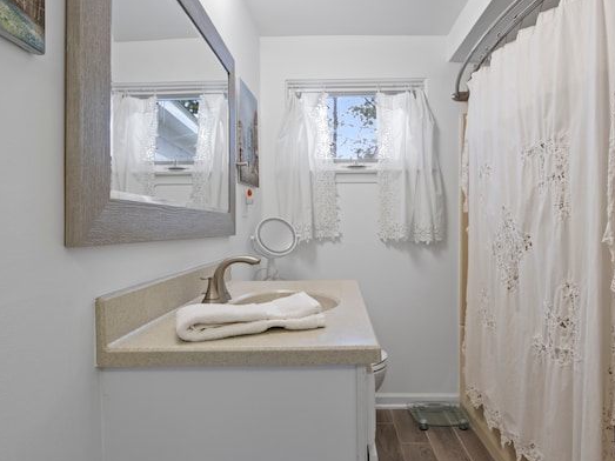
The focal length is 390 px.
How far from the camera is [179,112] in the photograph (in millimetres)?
1237

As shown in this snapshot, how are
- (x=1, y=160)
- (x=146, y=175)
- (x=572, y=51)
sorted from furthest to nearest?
(x=572, y=51) → (x=146, y=175) → (x=1, y=160)

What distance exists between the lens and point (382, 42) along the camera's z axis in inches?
101

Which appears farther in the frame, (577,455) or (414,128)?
(414,128)

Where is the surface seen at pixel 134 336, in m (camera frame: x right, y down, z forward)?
(-0.41, 0.25, 0.95)

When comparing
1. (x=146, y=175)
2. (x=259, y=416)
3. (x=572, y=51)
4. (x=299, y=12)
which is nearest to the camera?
(x=259, y=416)

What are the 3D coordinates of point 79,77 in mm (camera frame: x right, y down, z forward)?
(-433, -292, 757)

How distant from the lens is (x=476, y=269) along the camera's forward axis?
2043 millimetres

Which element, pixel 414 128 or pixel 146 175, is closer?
pixel 146 175

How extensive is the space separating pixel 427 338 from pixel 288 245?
44.6 inches

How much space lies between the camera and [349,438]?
85cm

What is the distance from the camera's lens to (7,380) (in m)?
0.61

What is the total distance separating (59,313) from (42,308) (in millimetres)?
48

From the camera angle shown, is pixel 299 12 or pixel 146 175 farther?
pixel 299 12

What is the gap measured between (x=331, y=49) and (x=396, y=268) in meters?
1.51

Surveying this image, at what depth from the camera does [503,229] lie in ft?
5.55

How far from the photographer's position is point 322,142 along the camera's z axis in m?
2.53

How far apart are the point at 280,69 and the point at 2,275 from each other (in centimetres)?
232

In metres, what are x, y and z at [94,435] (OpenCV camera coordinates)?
(-0.45, 0.43, 0.84)

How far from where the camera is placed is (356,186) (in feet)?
8.42

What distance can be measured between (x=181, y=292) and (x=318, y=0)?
178cm

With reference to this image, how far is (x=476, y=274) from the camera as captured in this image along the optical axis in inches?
80.4

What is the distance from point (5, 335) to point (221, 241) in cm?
116
